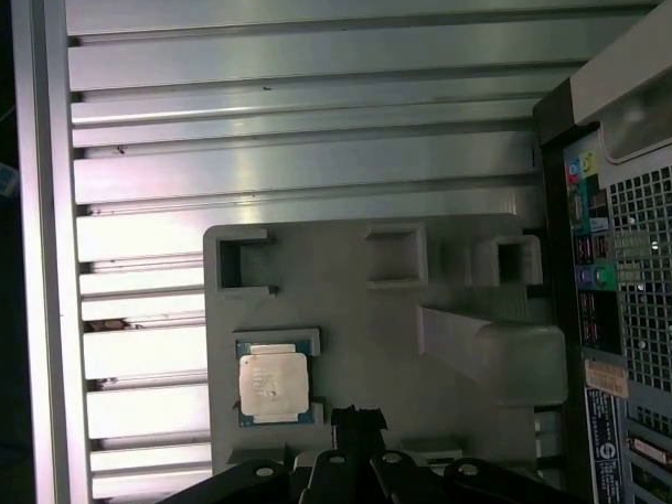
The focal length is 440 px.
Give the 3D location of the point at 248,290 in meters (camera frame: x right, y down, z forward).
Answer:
(-0.051, 0.022, 0.252)

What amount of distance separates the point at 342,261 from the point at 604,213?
16.0 cm

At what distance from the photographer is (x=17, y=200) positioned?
1.078 meters

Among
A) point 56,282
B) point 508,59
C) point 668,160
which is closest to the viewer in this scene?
point 668,160

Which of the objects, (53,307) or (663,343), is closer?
(663,343)

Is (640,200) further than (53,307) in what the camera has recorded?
No

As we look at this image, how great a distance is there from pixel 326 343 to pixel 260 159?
0.438ft

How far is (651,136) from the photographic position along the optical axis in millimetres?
220

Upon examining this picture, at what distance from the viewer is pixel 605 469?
0.280m

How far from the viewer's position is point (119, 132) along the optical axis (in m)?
0.300

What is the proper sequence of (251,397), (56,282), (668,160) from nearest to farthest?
(668,160) → (251,397) → (56,282)

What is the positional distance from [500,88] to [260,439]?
29.3 cm

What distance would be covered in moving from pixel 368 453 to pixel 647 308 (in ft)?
0.614

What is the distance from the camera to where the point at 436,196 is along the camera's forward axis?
30.4 centimetres

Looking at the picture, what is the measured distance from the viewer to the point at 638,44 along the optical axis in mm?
203

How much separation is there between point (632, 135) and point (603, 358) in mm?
132

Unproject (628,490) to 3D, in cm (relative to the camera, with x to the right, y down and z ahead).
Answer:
(18.7, 15.3, 27.6)

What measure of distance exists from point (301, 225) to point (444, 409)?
156 millimetres

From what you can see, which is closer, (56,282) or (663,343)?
(663,343)

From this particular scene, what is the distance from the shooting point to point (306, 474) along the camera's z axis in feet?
0.374

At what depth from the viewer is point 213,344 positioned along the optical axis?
0.287 metres

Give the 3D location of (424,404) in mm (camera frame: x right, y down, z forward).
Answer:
(59, 102, 290)

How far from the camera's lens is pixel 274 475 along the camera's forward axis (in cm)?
10.4
